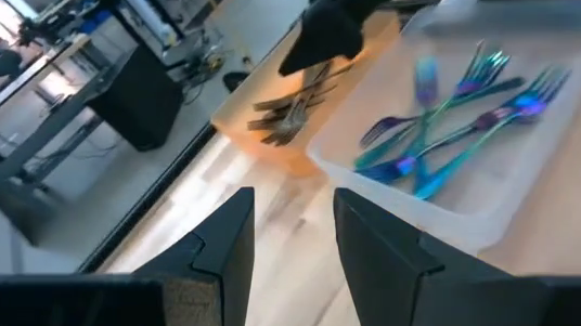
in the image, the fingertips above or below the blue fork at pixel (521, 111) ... Below.
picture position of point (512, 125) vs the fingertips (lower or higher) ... Higher.
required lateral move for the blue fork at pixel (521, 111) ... Right.
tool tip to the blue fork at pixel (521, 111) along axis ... 0.23m.
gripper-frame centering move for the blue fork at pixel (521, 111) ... Right by 0.24m, down by 0.03m.
